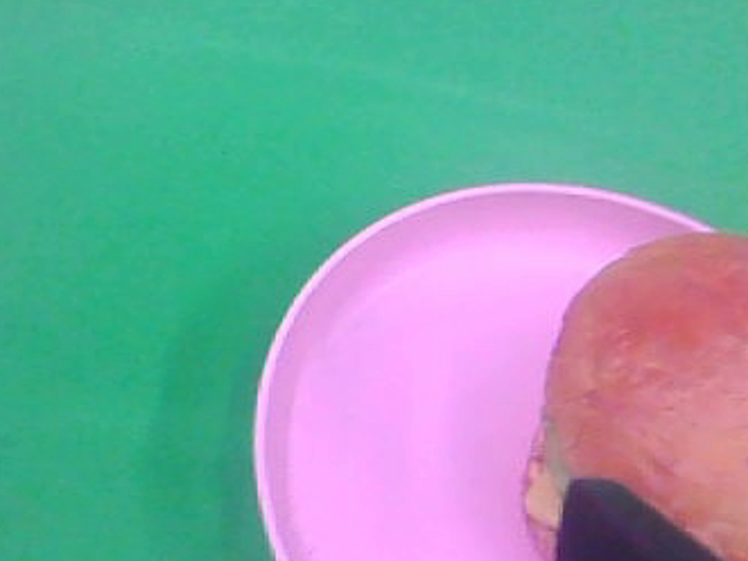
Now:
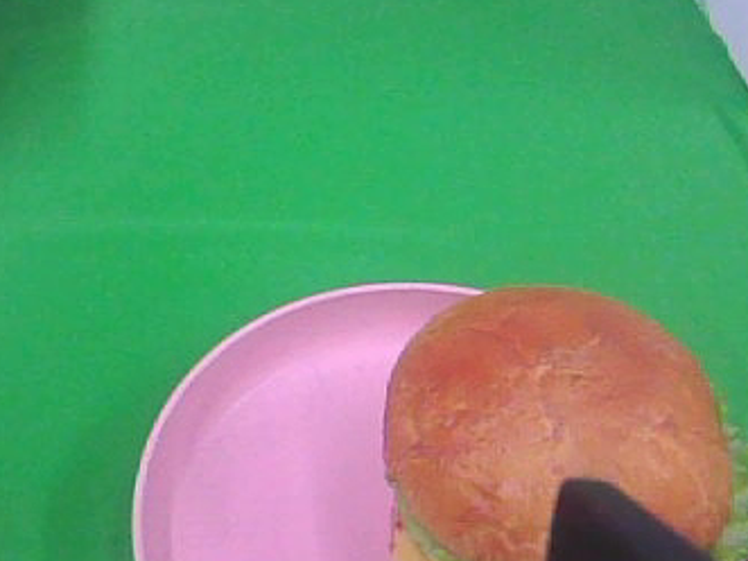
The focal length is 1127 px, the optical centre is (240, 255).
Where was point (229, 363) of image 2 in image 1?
[388, 240]
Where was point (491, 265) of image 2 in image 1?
[697, 181]
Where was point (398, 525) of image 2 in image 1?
[539, 461]
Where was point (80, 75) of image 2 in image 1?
out of view
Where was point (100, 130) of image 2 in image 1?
out of view
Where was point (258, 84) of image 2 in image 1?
out of view
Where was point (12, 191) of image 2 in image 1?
out of view
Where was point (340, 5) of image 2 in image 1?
out of view
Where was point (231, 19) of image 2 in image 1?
out of view
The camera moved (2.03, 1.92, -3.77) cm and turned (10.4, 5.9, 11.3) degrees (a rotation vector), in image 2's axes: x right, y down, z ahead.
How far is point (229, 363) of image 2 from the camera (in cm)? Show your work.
Match in image 1: (388, 240)
Lens distortion: small
Corrected for the turn = (388, 240) rotated by (-10.4, -5.9, -11.3) degrees = (287, 427)
Shift in y = 427 - 363 = 64 px
Pixels from centre = 427 - 255 = 172 px
Depth = (focal length * move down - pixels from centre * move ahead) / shift = (1127 * 1.92 - 172 * (-3.77)) / 64 = (2163.84 - (-648.44)) / 64 = 2812.28 / 64 = 43.9 cm
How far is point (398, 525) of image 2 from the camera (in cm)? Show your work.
Match in image 1: (539, 461)
Lens distortion: small
Corrected for the turn = (539, 461) rotated by (-10.4, -5.9, -11.3) degrees = (484, 619)
Shift in y = 619 - 525 = 94 px
Pixels from centre = 619 - 255 = 364 px
Depth = (focal length * move down - pixels from centre * move ahead) / shift = (1127 * 1.92 - 364 * (-3.77)) / 94 = (2163.84 - (-1372.28)) / 94 = 3536.12 / 94 = 37.6 cm
